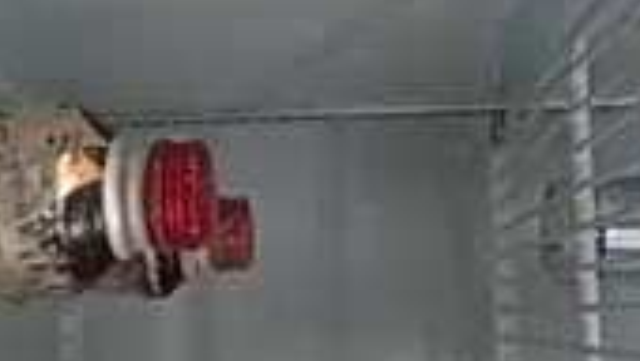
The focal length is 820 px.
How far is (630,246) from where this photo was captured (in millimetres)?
384

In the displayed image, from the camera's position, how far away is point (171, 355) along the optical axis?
0.537 m

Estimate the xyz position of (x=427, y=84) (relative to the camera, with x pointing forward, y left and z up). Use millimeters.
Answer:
(482, -60, 55)

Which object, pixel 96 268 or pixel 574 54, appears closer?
pixel 96 268

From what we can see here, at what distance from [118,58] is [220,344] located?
0.703 feet

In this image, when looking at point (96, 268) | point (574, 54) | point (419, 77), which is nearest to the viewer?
point (96, 268)

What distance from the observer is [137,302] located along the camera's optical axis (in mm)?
543

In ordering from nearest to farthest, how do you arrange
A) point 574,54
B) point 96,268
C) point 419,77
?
point 96,268
point 574,54
point 419,77

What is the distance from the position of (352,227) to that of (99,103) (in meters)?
0.183

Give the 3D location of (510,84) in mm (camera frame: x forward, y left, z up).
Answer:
(486, -107, 54)

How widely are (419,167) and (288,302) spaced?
124mm

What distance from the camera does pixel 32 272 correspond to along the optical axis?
250mm

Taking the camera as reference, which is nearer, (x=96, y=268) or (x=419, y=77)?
(x=96, y=268)

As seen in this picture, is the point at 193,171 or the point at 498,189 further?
the point at 498,189

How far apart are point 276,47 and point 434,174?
0.179 meters

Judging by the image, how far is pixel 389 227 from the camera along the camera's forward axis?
0.547 metres

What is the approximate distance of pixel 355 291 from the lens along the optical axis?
0.542 meters

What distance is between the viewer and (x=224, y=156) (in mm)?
553

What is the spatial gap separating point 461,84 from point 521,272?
12.1 centimetres

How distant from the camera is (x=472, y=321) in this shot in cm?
53.6

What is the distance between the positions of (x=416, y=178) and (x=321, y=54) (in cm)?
15.1

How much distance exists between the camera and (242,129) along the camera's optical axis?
21.79 inches

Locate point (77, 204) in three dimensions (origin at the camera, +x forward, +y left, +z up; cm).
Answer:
(24.5, 7.5, -0.7)
